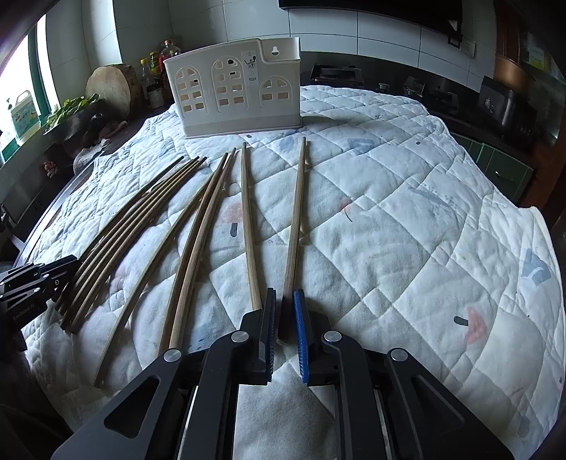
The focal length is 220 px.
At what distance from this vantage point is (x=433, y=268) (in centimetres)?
13.4

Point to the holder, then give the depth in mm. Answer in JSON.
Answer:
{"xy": [234, 91], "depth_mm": 242}

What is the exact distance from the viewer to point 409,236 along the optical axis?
6.06 inches

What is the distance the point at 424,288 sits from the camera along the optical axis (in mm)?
125

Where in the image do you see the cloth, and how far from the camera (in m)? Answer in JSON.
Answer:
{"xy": [423, 248], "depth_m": 0.146}

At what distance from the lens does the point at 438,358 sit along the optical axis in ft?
0.307

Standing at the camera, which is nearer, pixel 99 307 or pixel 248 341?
pixel 248 341

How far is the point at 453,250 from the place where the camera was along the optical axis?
0.141m

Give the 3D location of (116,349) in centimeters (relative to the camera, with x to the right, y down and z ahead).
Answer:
(-11.7, 7.7, 10.6)

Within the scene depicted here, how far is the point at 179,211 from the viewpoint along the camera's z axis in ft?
0.620

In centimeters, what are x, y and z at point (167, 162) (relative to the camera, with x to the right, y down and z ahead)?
(-15.8, -10.9, 25.8)

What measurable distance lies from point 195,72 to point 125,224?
0.221 meters

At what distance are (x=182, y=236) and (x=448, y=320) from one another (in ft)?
0.694

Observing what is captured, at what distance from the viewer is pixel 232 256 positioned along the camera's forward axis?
15.3cm

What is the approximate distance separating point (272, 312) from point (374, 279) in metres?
0.075

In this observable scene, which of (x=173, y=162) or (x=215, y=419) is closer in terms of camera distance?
(x=215, y=419)

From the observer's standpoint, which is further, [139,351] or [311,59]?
[311,59]

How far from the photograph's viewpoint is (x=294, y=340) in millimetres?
114

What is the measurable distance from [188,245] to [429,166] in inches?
11.25
